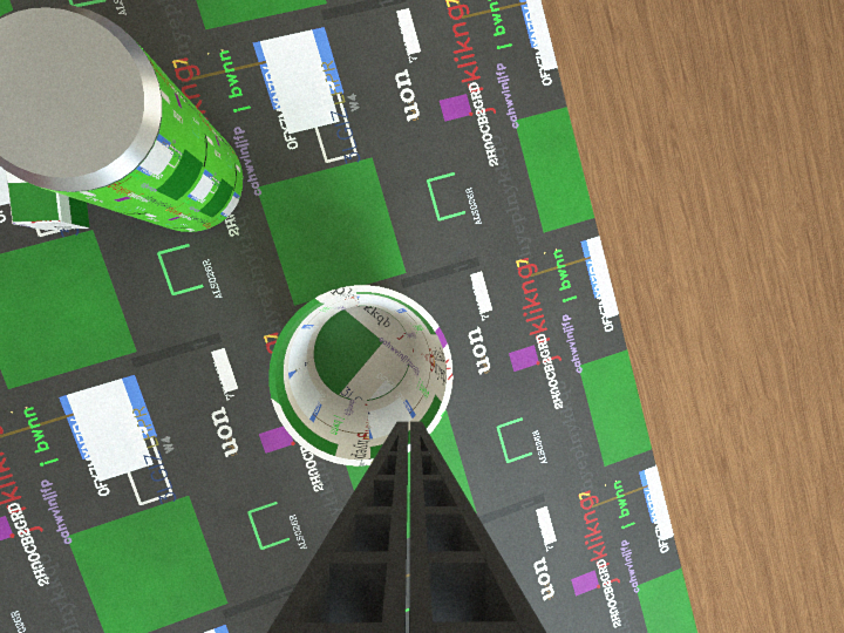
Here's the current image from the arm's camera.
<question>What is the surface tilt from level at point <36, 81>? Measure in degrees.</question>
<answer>0 deg</answer>
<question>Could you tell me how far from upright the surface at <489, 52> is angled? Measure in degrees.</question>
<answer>90 deg</answer>
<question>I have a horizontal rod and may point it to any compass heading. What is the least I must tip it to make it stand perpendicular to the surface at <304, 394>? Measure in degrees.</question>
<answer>7 deg</answer>
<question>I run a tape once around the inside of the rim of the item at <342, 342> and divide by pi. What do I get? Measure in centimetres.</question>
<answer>8.3 centimeters</answer>
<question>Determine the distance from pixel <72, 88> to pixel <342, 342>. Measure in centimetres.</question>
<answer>18.2 centimeters</answer>
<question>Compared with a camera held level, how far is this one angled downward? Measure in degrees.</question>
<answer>81 deg</answer>
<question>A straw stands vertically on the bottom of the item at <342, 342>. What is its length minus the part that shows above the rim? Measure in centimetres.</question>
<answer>8.0 centimeters</answer>
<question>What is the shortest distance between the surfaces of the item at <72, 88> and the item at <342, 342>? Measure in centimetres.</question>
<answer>7.6 centimeters</answer>
